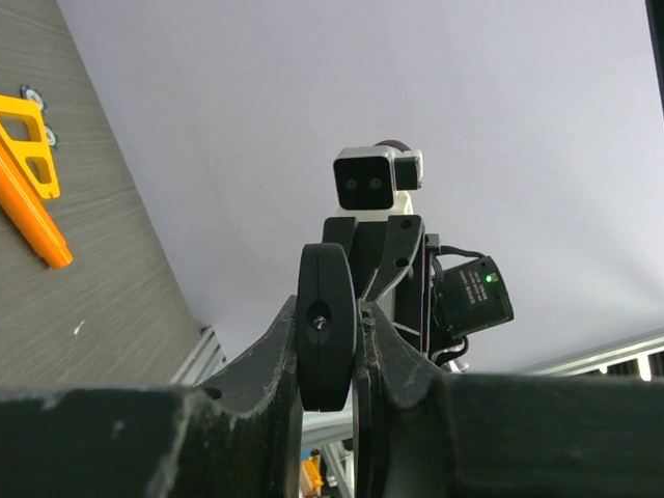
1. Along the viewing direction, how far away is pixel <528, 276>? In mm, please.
That's 853 mm.
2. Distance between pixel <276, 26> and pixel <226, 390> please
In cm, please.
~79.7 cm
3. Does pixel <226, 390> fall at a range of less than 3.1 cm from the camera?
nope
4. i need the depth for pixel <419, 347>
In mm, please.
It's roughly 272 mm from the lens.
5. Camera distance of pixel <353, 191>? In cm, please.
It's 32.6 cm away.
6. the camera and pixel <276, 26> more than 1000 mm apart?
nope
